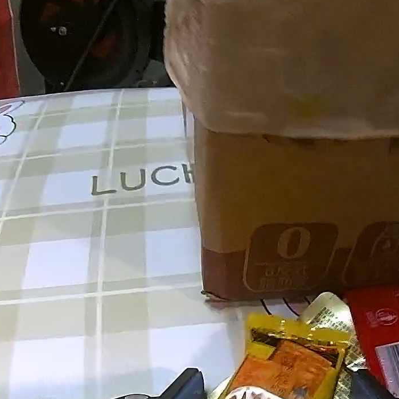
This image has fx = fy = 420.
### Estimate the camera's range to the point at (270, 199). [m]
Approximately 0.139 m

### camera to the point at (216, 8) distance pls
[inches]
Approximately 3.9 in

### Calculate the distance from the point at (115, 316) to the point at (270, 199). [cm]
Approximately 8.7 cm

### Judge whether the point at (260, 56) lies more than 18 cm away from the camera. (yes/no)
No

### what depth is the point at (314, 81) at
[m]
Approximately 0.110 m

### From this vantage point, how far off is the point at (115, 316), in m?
Approximately 0.177 m

